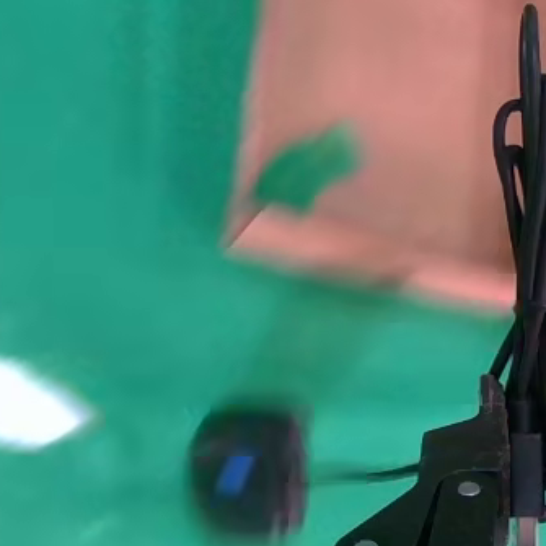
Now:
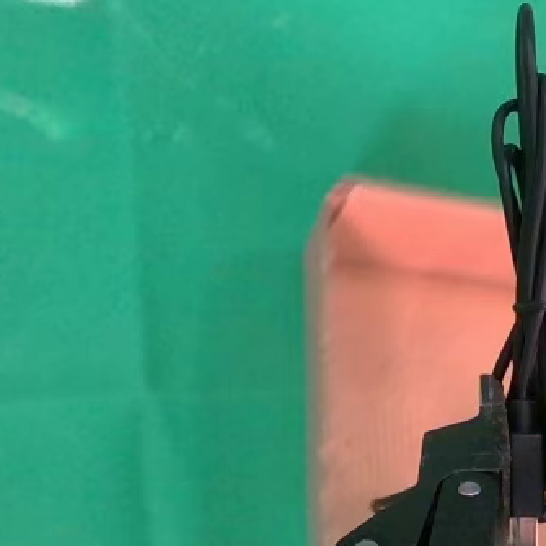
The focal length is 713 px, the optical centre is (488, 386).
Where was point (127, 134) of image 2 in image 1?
out of view
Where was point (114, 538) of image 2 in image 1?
[143, 39]
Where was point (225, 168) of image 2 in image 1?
out of view
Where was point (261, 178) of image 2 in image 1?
out of view
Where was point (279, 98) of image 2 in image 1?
out of view
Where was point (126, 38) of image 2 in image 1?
out of view
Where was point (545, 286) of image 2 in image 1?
on the gripper
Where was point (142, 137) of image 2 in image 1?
out of view
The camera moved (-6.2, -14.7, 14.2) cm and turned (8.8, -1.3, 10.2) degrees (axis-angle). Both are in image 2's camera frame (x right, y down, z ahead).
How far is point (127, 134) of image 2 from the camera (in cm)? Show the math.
In image 1: out of view, so can't triangulate
Estimated depth ≈ 31.5 cm
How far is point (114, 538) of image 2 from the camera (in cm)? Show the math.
In image 1: (143, 39)
Lens distortion: small
Corrected for the turn = (143, 39) rotated by (-8.8, 1.3, -10.2) degrees = (137, 228)
Parallax in y = 228 - 538 = -310 px
Pixels from centre = 228 - 386 = -158 px
Depth = (focal length × move down - pixels from centre × move ahead) / parallax = (713 × (-14.7) - (-158) × 14.2) / (-310) = (-10481.1 - (-2243.6)) / (-310) = -8237.5 / (-310) = 26.6 cm
